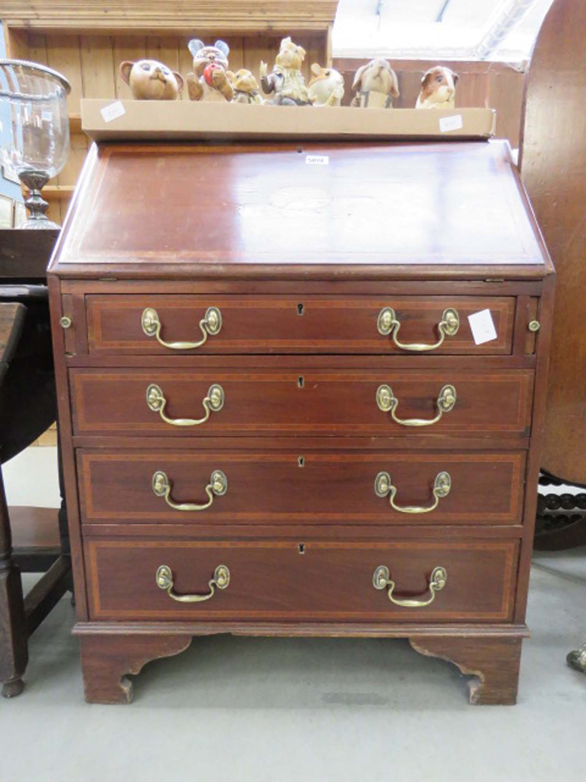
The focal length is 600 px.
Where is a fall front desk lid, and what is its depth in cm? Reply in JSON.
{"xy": [298, 206], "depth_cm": 98.6}
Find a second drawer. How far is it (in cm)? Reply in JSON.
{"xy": [301, 401], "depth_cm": 92.7}
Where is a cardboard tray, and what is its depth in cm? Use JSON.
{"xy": [272, 120], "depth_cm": 101.1}
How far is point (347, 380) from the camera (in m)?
0.921
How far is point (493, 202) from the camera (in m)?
0.986
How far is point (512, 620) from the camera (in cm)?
98.8
